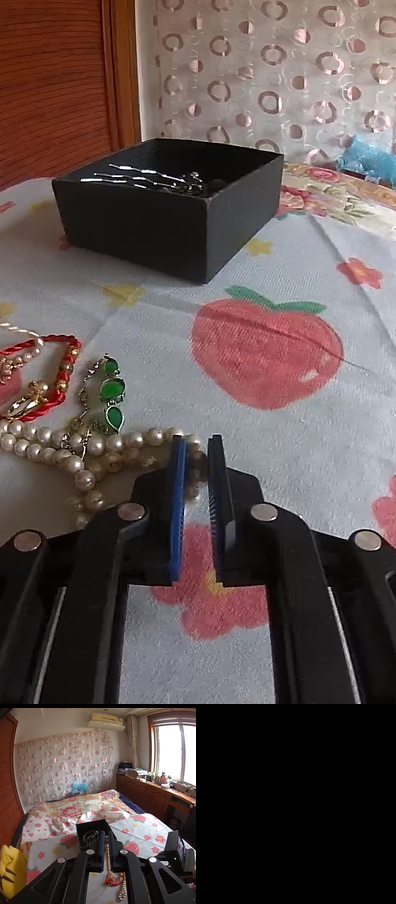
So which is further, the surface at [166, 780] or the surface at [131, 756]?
The surface at [131, 756].
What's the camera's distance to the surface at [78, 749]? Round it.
1.7 m.
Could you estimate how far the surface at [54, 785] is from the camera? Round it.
1.9 m.
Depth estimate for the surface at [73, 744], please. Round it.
1.7 m.
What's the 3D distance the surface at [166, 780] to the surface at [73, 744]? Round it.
2.0 m.
